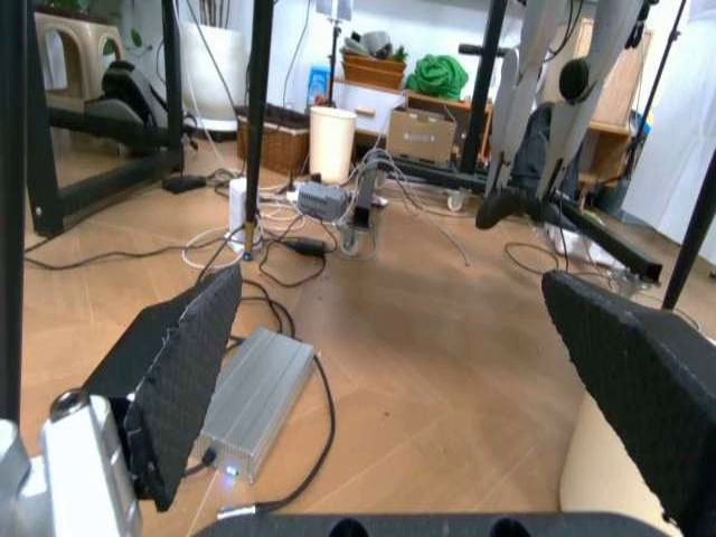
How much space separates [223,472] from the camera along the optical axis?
56.4 centimetres

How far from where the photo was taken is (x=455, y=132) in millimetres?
2190

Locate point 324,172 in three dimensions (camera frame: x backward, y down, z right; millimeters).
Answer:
(-1851, -383, -160)

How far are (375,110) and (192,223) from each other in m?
1.32

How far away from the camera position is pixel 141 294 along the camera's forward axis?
89.2cm

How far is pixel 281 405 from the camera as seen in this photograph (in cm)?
62.8

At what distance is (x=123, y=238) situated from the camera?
3.604 feet

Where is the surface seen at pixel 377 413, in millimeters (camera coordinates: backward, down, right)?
(-711, 206, 42)

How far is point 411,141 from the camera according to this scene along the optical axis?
2.04 meters

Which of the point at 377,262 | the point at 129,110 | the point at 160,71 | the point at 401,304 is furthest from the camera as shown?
the point at 160,71

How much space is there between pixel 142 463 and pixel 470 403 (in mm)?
774

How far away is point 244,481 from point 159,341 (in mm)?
547

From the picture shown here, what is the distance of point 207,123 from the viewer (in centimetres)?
220.8

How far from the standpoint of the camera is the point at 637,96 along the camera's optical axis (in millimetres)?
2158

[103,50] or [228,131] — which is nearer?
[103,50]

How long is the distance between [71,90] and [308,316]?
2.02 m

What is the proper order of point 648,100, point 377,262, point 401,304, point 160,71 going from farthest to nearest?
1. point 160,71
2. point 648,100
3. point 377,262
4. point 401,304

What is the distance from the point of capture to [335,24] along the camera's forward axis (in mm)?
1922

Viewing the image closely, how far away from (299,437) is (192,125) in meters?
2.05

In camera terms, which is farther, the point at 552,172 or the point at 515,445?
the point at 552,172

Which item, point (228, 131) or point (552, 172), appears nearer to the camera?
point (552, 172)

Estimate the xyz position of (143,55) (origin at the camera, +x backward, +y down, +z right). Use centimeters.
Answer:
(-233.8, -106.4, -138.7)

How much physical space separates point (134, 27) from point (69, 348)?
7.405ft
